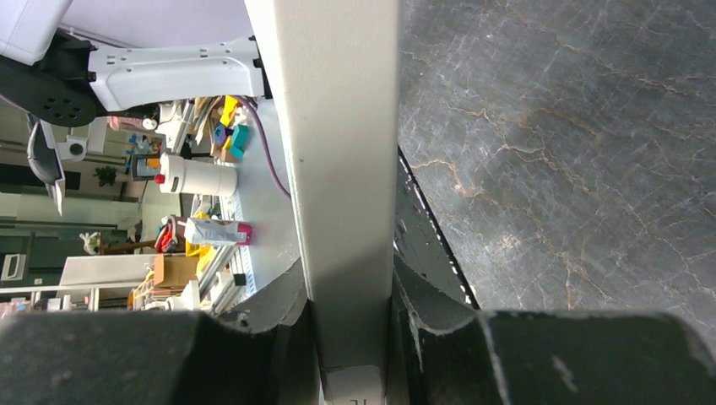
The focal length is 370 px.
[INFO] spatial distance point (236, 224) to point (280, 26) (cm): 78
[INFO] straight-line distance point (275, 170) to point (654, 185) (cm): 62
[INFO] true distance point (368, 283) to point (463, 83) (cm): 37
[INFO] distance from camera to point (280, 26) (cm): 6
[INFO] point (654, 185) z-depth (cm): 26
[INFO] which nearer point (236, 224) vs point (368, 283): point (368, 283)
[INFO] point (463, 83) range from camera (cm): 40
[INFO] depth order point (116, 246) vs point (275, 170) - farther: point (116, 246)
